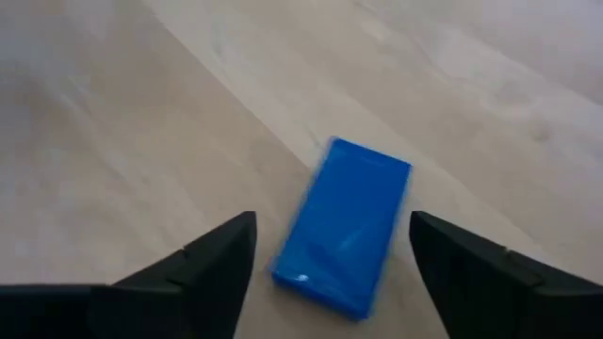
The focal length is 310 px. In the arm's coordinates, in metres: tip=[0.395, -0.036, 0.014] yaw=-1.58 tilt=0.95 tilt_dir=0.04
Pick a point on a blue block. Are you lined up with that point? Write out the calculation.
Blue block: at (346, 224)
Going straight down, the gripper lands at: (332, 225)
Error right in the picture ~ 0.005 m
Error up in the picture ~ 0.000 m
Picture right, in the arm's axes = (cos(yaw), sin(yaw)) = (cos(-1.58), sin(-1.58)) = (-0.009, -1.000)
Picture up, in the arm's axes = (-sin(yaw), cos(yaw)) = (1.000, -0.009)
Move = error right * picture right + error up * picture up = 0.005 * (-0.009, -1.000) + 0.000 * (1.000, -0.009) = (0.000, -0.005) m
New position = tip + move = (0.395, -0.036) + (0.000, -0.005) = (0.395, -0.041) m
Length of the move = sqrt(0.000**2 + (-0.005)**2) = 0.005 m
Lined up (within 0.02 m)? 0.005 < 0.02, so yes
